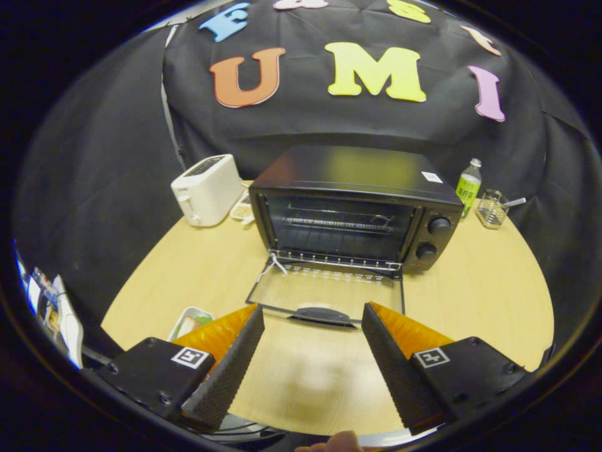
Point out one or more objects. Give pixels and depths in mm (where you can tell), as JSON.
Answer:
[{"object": "white toaster", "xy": [207, 189], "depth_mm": 471}, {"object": "white tray", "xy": [189, 321], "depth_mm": 275}, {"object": "wooden table", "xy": [486, 289]}]

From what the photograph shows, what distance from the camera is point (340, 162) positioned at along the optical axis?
1.149 ft

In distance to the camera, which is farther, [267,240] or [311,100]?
[311,100]

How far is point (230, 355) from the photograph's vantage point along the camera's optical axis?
0.075 m

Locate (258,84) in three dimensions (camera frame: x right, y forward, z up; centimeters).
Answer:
(-17.4, 56.0, 60.9)

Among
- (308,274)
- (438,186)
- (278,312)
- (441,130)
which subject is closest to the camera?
(438,186)

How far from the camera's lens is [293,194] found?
0.287 meters

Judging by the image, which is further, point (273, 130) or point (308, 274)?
point (273, 130)

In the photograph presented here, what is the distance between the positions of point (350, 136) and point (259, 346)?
71.9 centimetres

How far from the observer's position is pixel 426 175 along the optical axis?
0.952ft

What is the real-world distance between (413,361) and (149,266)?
0.610m

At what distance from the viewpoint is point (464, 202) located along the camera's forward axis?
0.407 metres

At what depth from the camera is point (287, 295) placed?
0.339 m

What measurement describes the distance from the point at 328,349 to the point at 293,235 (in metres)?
0.249

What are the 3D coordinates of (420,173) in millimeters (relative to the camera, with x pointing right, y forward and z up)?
(206, 297, 107)

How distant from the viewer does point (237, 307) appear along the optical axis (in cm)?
32.2

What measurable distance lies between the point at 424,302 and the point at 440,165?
0.605 meters

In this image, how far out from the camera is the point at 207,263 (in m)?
0.428
